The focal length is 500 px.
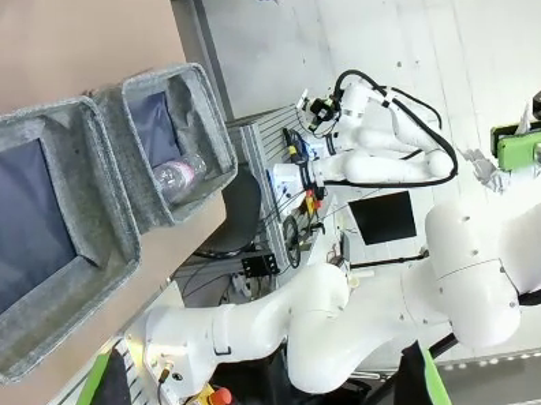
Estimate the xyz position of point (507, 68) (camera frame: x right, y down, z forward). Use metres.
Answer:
(1.635, -0.931, 3.073)

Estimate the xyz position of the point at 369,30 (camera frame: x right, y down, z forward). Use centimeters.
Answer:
(69.8, -119.9, 327.9)

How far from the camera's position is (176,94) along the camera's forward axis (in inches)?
34.62

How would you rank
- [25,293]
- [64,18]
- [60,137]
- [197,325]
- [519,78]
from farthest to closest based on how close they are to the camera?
1. [519,78]
2. [197,325]
3. [64,18]
4. [60,137]
5. [25,293]

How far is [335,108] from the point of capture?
1.784m

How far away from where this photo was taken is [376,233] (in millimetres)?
3071

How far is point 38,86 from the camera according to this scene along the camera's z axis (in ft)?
1.858

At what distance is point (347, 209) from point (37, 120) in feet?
8.690

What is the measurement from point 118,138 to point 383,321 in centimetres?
48.7

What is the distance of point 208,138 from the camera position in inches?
35.46

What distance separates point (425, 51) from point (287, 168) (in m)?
1.791

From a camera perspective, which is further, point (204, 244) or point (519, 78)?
point (519, 78)

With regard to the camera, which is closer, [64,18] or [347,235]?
[64,18]

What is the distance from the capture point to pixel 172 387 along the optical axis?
3.079 ft

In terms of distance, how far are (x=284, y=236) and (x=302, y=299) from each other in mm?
1212

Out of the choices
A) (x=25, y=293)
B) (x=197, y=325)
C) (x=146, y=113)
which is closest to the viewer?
(x=25, y=293)

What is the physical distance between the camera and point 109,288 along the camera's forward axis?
542 millimetres

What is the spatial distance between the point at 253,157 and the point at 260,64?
1.797 m

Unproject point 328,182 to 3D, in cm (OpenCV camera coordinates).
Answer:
(24.0, -8.5, 203.2)

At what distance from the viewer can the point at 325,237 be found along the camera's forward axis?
251.9 centimetres

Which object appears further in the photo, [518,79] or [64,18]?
[518,79]

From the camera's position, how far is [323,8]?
10.891ft

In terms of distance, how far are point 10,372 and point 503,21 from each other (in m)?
3.483
